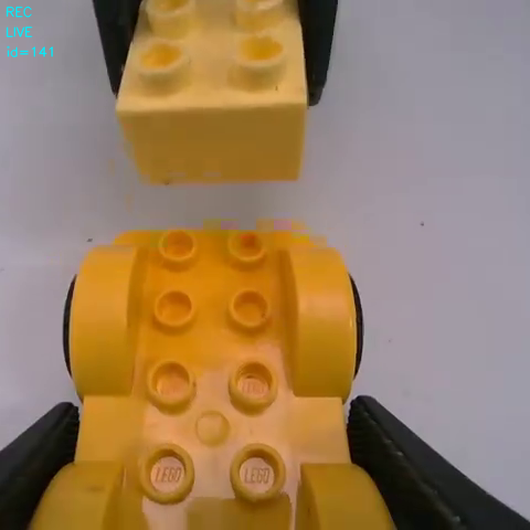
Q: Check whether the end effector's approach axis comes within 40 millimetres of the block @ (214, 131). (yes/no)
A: no
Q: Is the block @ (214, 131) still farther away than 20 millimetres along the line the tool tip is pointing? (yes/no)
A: no
